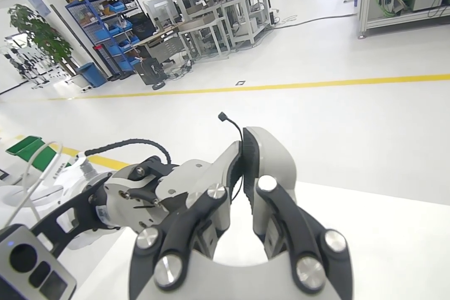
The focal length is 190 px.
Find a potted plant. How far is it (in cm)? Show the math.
Location: (30, 23)
Endpoints: (37, 46), (54, 29)
Span in the image = √((54 − 37)² + (46 − 29)²) = 24 px
Physical span ≈ 58.5 cm
Depth = focal length × physical span / span in the image = 190 × 58.5 / 24 = 463.1 cm
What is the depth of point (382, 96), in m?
1.602
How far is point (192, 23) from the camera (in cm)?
357.6
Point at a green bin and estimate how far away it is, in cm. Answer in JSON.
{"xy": [24, 149], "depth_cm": 189.4}
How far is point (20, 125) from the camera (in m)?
4.103
